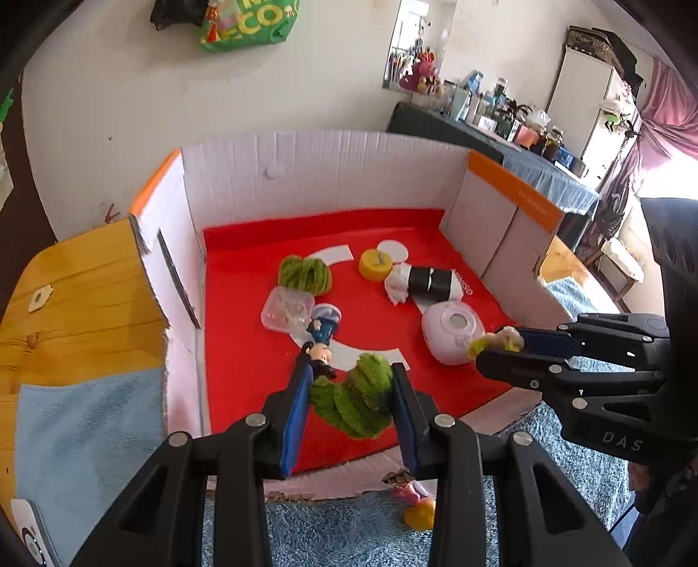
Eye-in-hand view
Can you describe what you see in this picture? Black grippers are working around an open cardboard box with a red floor, which holds small items such as a figurine, a clear case and a ruffled green object, in a room with a cluttered table in the background.
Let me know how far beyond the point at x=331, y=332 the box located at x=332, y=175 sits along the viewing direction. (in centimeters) 4.0
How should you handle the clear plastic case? Grip it gently by its sides
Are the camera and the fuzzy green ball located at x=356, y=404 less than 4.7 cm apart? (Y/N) N.
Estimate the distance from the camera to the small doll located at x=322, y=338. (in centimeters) 16.8
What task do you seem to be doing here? Picking up or sorting small objects
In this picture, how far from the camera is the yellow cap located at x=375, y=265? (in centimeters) 22.7
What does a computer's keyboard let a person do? It lets a person type text and enter commands.
